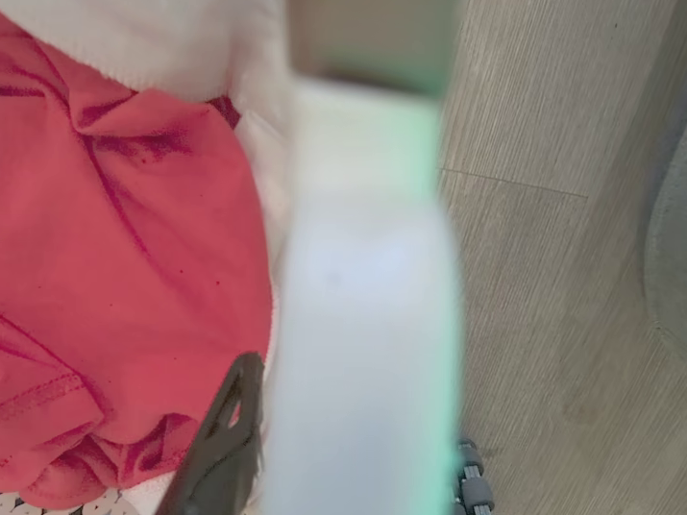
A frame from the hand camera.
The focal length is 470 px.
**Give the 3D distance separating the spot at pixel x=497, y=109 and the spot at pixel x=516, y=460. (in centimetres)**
roughly 31 centimetres

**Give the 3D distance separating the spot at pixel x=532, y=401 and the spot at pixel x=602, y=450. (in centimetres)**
roughly 8 centimetres

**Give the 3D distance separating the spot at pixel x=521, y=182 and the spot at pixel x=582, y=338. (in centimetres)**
roughly 14 centimetres

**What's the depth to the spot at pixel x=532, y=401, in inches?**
roughly 17 inches

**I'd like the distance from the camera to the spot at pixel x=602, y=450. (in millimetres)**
roughly 444 millimetres

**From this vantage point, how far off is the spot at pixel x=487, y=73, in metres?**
roughly 0.39 metres

